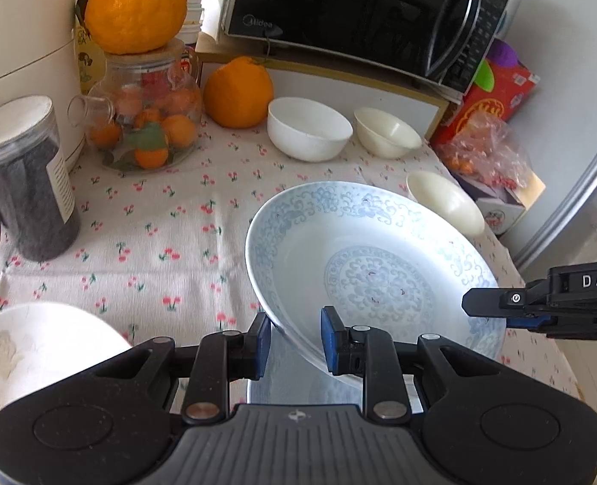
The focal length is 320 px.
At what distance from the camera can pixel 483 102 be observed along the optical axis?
26.04 inches

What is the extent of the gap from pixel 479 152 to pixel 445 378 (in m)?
0.783

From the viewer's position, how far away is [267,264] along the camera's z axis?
17.5 centimetres

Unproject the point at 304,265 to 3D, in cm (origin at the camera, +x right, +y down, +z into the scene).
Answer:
(0.4, 1.4, 19.2)

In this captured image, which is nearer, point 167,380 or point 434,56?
point 167,380

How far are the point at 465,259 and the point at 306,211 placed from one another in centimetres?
11.8

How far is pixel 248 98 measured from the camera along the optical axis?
37.4cm

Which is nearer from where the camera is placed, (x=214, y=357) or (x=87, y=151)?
(x=214, y=357)

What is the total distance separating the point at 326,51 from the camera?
0.407 m

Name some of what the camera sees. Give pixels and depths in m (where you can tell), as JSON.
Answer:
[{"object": "big orange", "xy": [135, 4], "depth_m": 0.177}, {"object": "small cream bowl", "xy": [386, 133]}, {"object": "blue-patterned plate", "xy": [375, 265], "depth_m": 0.214}, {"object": "white plate", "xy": [29, 363]}, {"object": "dark jar", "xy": [24, 174]}, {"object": "white bowl", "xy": [309, 128]}]

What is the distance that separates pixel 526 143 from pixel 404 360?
96.6cm

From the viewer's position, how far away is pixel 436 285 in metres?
0.210

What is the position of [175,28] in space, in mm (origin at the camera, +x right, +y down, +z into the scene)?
(-112, -196, 228)

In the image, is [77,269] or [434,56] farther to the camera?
[434,56]

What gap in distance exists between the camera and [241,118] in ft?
1.280

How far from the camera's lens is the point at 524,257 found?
77.7cm

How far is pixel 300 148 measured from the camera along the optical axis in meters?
0.372

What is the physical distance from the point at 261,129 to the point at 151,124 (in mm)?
180
